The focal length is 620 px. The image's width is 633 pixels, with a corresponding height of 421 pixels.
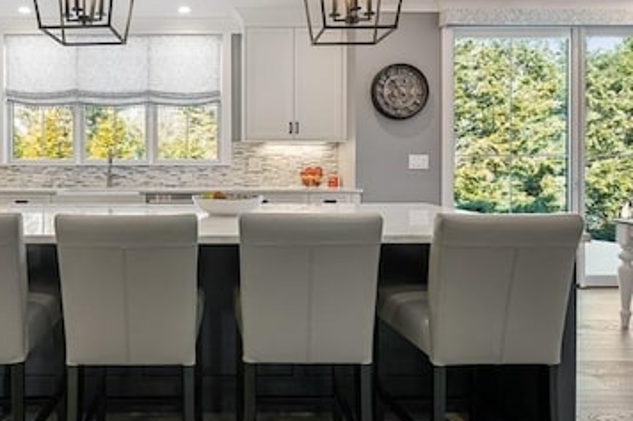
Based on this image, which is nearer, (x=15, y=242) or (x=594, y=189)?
(x=15, y=242)

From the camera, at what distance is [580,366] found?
12.5ft

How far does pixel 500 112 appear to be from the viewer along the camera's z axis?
5.80m

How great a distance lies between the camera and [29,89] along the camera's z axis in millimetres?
5610

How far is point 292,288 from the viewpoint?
1.99m

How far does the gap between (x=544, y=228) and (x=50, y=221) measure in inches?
69.9

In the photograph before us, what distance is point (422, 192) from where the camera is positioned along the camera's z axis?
18.6ft

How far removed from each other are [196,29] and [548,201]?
3.60 m

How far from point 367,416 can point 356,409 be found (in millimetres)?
651

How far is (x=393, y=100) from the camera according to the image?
553 cm

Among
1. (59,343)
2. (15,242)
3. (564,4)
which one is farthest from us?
(564,4)

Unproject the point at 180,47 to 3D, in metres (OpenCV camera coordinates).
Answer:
(-1.32, -1.58, 5.80)

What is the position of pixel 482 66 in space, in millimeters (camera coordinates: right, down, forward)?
(1459, -1298, 5741)

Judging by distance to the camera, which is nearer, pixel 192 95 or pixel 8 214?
pixel 8 214

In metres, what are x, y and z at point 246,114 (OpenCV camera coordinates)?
(-0.66, -0.89, 5.67)

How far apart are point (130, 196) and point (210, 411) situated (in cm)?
298

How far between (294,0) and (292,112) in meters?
1.00

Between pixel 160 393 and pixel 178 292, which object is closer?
pixel 178 292

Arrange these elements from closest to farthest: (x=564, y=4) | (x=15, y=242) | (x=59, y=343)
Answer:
1. (x=15, y=242)
2. (x=59, y=343)
3. (x=564, y=4)

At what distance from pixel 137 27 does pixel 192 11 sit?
607mm

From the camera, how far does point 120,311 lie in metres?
1.91

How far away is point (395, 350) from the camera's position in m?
2.82

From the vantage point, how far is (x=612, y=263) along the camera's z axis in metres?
6.09
